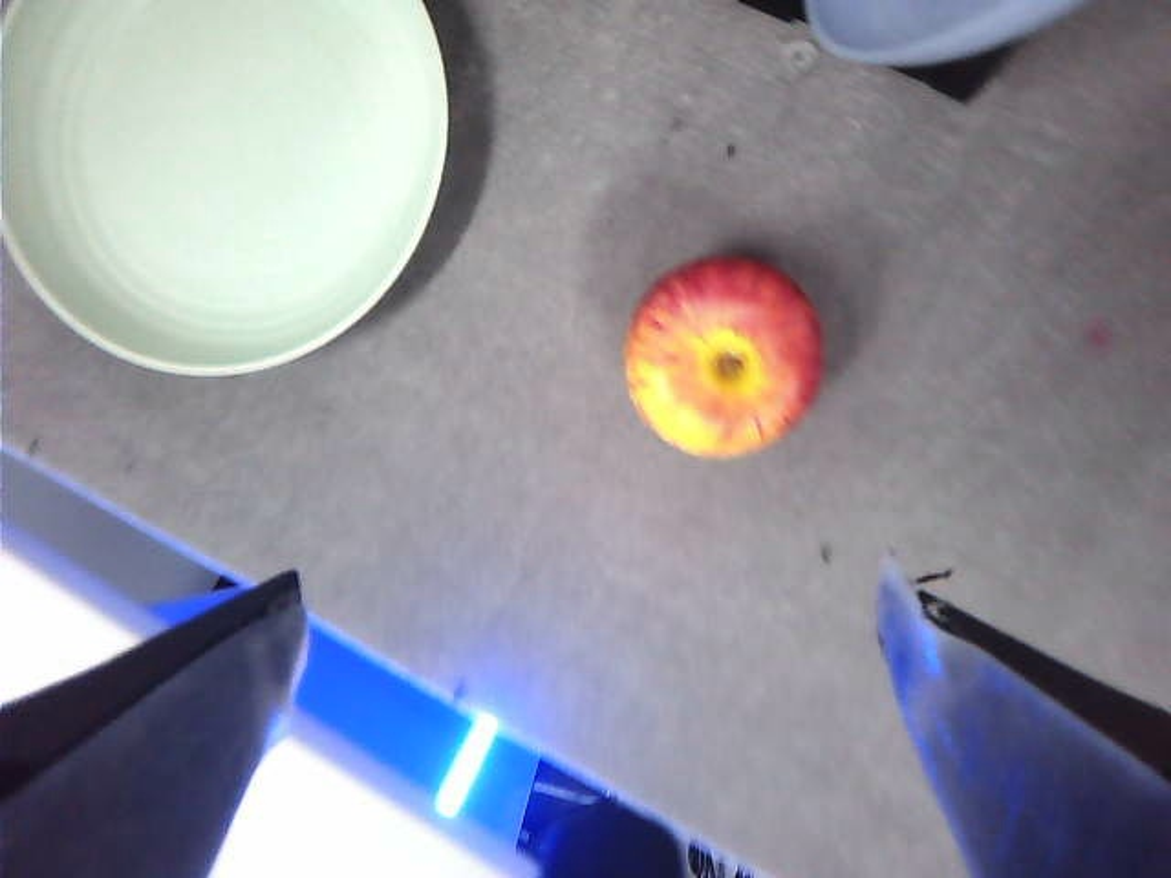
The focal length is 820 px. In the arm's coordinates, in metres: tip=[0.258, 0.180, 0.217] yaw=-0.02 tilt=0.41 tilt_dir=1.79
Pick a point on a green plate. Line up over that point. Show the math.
Green plate: at (229, 174)
Spot straight below the gripper: (646, 512)
Offset right in the image ≈ -0.176 m
Offset up in the image ≈ 0.139 m
Image right, in the arm's axes = (cos(yaw), sin(yaw)) = (cos(-0.02), sin(-0.02)) = (1.000, -0.020)
Image up, in the arm's axes = (-sin(yaw), cos(yaw)) = (0.020, 1.000)
Move = offset right × image right + offset up × image up = -0.176 × (1.000, -0.020) + 0.139 × (0.020, 1.000) = (-0.173, 0.143) m
Target = tip + move = (0.258, 0.180) + (-0.173, 0.143) = (0.085, 0.323) m
Length of the move = √((-0.173)² + 0.143²) = 0.224 m
Lined up before moving (within 0.02 m)? 0.224 ≥ 0.02, so no
